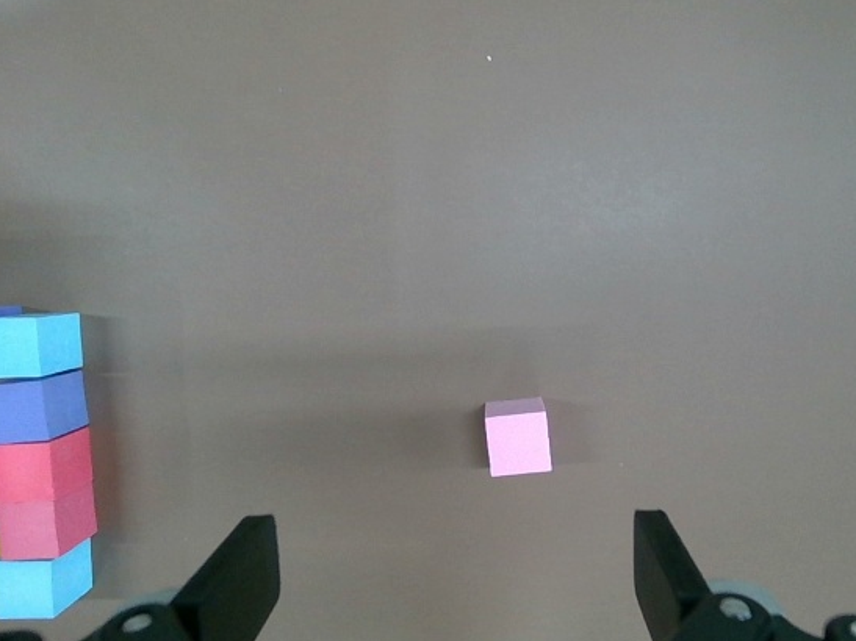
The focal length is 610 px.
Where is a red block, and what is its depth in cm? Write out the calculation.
Position in the image: (46, 471)
Opposite edges: (36, 443), (47, 498)
Size in the image = √((47 - 36)² + (498 - 443)²) = 56 px
True size ≈ 5.6 cm
Distance from the camera = focal length × true size / size in the image = 610 × 5.6 / 56 = 61.0 cm
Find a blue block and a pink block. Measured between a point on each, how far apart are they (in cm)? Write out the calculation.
Blue block: pixel (35, 346), depth ≈ 58.5 cm
Pink block: pixel (518, 421), depth ≈ 59.2 cm
Difference across the image ≈ 47.7 cm
Depth difference = 59.2 - 58.5 = 0.7 cm
Total distance = √(difference across the image² + depth difference²) = √(47.7² + 0.7²) = 47.7 cm
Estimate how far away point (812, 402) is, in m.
0.642
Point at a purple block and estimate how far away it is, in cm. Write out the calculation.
Position in the image: (32, 408)
Opposite edges: (33, 380), (42, 440)
Size in the image = √((42 - 33)² + (440 - 380)²) = 61 px
True size ≈ 6.1 cm
Distance from the camera = focal length × true size / size in the image = 610 × 6.1 / 61 = 61.0 cm
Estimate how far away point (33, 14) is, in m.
0.625
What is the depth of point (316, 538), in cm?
66.3
